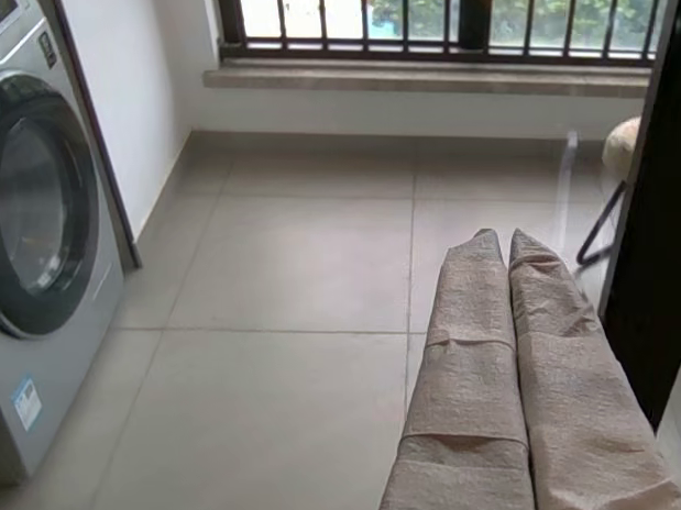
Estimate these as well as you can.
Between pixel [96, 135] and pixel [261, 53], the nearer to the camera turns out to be pixel [96, 135].
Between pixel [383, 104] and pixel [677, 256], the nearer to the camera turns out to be pixel [677, 256].
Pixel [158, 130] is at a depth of 6.5 feet.
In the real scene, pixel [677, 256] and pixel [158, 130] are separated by 5.2 feet, point to point.
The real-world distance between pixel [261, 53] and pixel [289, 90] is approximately 0.5 feet.
